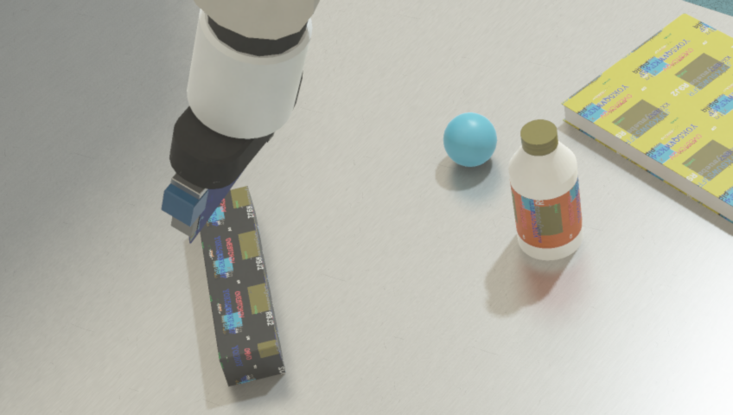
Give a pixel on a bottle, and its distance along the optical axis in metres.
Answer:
(545, 194), 1.323 metres

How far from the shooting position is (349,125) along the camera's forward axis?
5.057 feet

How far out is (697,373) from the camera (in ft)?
4.171

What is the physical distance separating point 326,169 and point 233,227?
5.08 inches

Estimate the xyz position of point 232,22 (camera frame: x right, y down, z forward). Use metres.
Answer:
(-0.078, -0.109, 0.949)

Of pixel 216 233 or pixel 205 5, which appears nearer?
pixel 205 5

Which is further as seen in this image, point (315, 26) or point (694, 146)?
point (315, 26)

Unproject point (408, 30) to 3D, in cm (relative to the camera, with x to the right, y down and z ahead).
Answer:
(4.2, -17.8, 162.8)

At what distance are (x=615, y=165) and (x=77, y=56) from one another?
587 millimetres

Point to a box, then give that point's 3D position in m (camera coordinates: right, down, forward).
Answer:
[240,291], at (-0.106, 0.071, 1.362)

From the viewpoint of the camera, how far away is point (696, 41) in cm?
151.4

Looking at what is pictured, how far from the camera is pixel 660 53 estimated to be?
151.1cm

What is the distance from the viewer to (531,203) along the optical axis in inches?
52.57

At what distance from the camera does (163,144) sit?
1.564 metres

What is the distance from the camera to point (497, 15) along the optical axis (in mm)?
1622

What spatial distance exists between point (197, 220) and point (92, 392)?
0.318 metres

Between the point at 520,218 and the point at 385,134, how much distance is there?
0.214 meters

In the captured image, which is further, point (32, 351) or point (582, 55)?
point (582, 55)

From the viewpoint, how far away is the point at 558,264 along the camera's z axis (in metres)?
1.375
